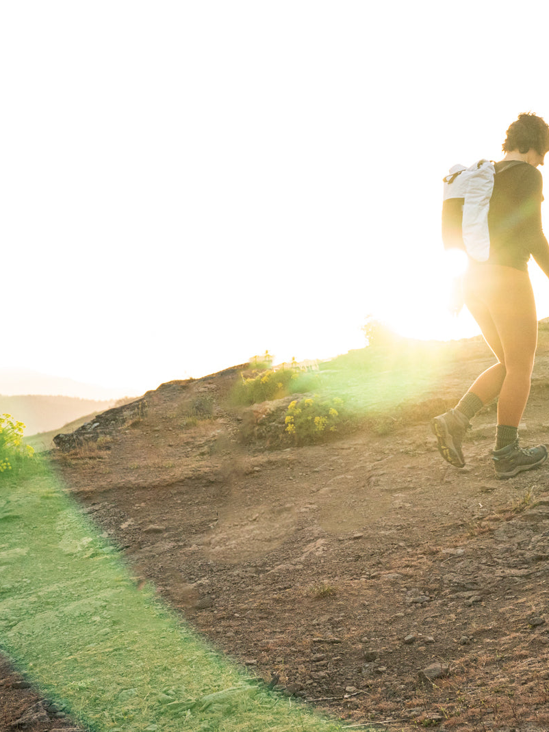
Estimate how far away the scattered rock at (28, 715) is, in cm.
231.8
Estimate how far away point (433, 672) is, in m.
2.246
